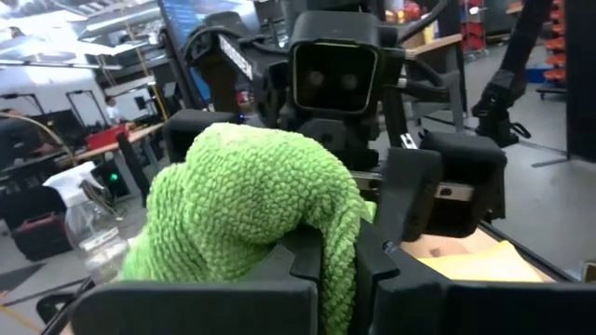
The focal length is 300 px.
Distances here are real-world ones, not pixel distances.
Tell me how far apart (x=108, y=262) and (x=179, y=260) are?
0.577m

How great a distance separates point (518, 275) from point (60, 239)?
13.752 feet

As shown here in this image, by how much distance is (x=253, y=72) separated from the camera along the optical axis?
332 mm

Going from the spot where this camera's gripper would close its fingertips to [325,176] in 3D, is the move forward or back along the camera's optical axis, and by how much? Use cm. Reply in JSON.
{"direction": "back", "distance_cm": 2.5}

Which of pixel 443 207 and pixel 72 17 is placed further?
pixel 72 17

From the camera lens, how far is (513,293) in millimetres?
34

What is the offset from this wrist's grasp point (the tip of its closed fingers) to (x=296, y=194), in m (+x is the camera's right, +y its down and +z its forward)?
(-0.011, -0.013, -0.027)

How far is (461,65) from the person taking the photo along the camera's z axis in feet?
9.433

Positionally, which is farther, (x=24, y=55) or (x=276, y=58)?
(x=24, y=55)

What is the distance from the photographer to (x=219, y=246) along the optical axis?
0.088 m

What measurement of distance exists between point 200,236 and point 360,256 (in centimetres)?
4.8

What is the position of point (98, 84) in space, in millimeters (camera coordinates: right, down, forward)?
(-3161, -1352, 4671)

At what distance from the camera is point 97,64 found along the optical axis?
461.5 cm

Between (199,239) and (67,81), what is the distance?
5.759m

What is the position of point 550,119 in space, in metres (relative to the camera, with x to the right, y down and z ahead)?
(2.476, -0.505, 2.949)

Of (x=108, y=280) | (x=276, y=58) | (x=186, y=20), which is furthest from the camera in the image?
(x=186, y=20)

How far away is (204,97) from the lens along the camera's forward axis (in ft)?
3.744

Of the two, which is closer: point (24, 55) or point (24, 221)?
point (24, 221)

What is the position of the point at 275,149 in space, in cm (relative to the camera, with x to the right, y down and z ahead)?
(-0.7, -0.6, 8.8)

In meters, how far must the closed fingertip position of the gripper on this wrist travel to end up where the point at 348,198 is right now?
0.027

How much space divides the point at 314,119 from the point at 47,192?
451.5 cm

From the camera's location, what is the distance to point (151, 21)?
4661 mm

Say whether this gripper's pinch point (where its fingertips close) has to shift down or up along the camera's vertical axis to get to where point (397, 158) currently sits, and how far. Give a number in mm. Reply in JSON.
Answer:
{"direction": "up", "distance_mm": 25}

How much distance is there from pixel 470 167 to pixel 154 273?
0.160 m

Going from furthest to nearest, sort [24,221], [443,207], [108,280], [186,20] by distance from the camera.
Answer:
[24,221], [186,20], [108,280], [443,207]

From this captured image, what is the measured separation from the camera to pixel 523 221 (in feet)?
5.629

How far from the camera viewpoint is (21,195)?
11.339 ft
